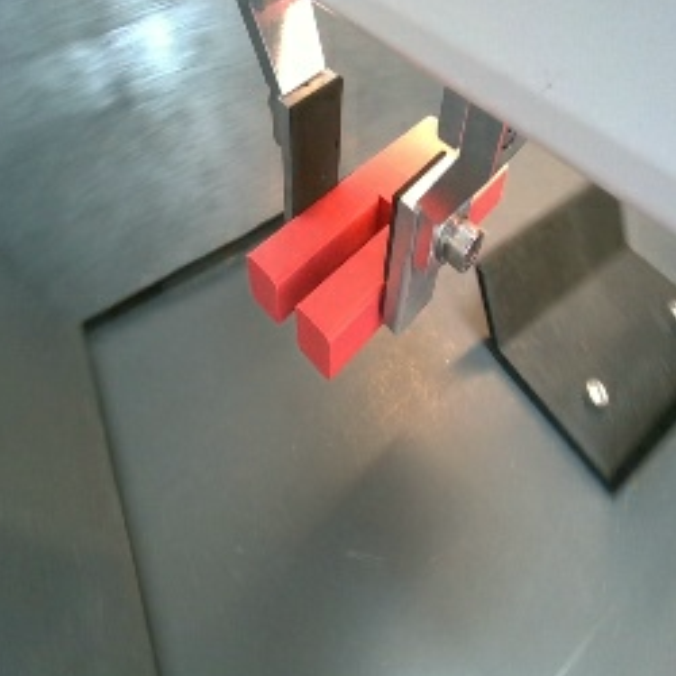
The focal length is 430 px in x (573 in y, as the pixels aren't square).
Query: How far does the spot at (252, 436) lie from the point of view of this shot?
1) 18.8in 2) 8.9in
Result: 2)
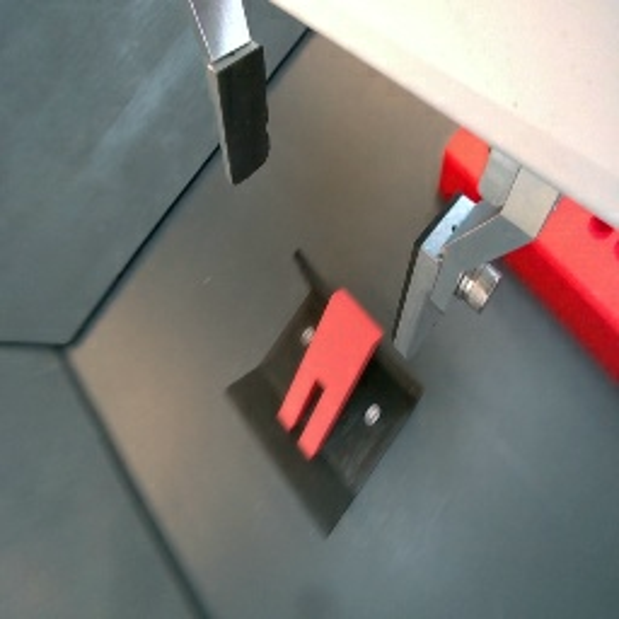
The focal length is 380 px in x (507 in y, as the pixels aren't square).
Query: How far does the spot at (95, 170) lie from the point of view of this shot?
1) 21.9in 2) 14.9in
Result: 2)
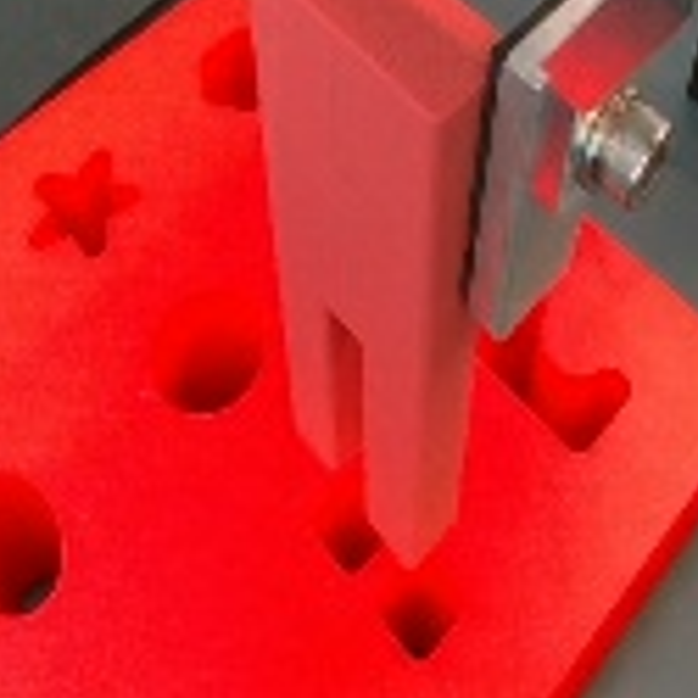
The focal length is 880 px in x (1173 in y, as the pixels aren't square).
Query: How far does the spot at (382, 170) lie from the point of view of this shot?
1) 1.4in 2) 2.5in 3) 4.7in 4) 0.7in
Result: 3)
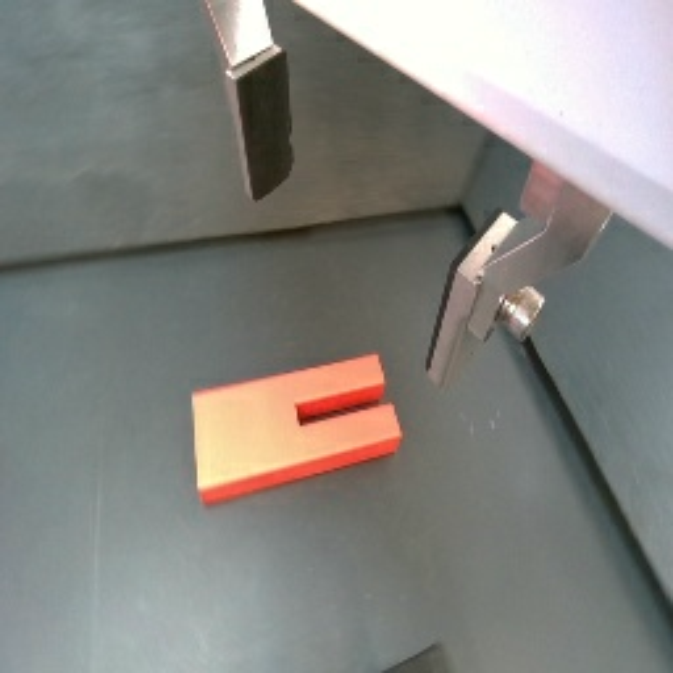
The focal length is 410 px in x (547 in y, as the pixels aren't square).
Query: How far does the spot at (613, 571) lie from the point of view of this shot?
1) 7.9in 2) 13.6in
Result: 1)
